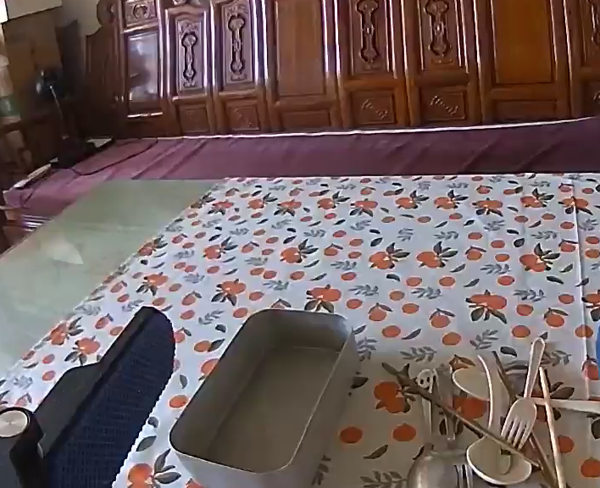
The depth at the orange-print tablecloth at pixel [474, 251] is 68.1cm.
Straight-line distance, the fork at pixel [516, 424] to the metal spoon at pixel [433, 479]: 8.5cm.
Relative to the camera, the metal spoon at pixel [433, 479] sits at a depth of 39.8cm.
Comparing how far the fork at pixel [516, 424] and the empty grey metal tray at pixel [270, 407] are from the camera, the farther is the empty grey metal tray.
Between pixel [313, 44] and pixel [97, 428], the lens is nearest to pixel [97, 428].
In camera coordinates, pixel [11, 119] has a depth of 185.6cm.
The z-distance from the camera to pixel [141, 18] is 188.1cm.
Between the orange-print tablecloth at pixel [474, 251] and the empty grey metal tray at pixel [270, 407], the distance is 34.9cm.
